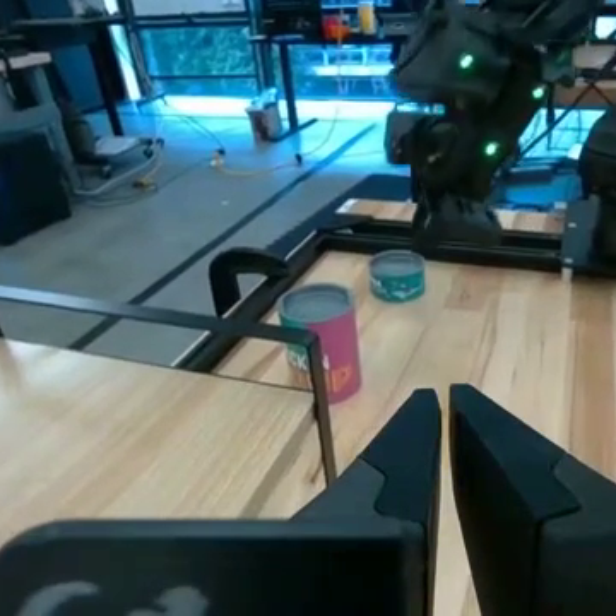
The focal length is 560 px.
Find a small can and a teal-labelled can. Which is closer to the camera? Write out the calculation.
Small can: pixel (317, 307), depth ≈ 45.6 cm
Teal-labelled can: pixel (396, 266), depth ≈ 62.5 cm
Compare the depths: 45.6 < 62.5
Answer: small can
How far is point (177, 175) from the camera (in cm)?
373.9
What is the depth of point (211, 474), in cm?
21.5
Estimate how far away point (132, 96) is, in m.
4.78
